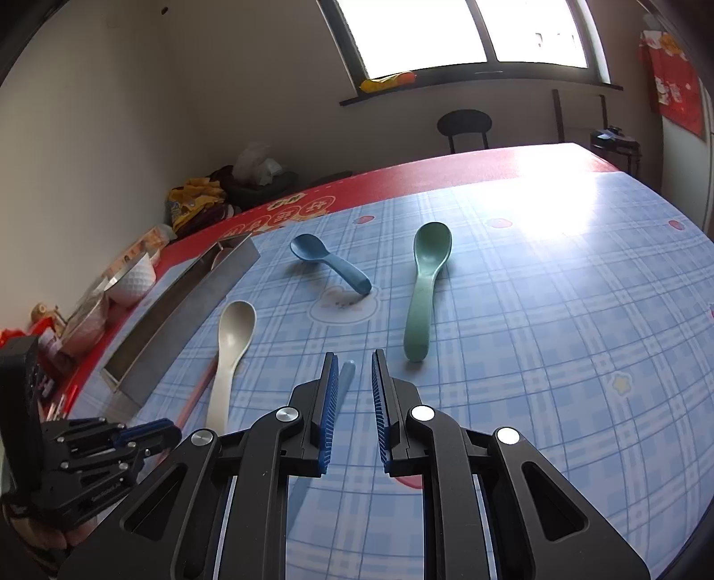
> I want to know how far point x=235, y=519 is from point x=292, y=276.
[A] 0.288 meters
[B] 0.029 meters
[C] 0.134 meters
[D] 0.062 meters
[A] 0.288 meters
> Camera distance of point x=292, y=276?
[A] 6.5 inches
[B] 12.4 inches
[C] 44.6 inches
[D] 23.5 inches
[B] 12.4 inches
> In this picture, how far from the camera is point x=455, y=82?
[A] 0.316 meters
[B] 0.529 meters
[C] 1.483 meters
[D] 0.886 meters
[D] 0.886 meters
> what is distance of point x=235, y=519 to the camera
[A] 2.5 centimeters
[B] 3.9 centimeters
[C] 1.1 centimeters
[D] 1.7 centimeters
[B] 3.9 centimeters
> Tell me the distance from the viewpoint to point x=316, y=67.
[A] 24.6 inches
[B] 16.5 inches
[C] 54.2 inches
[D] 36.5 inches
[D] 36.5 inches
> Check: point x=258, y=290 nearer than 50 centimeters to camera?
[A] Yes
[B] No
[A] Yes
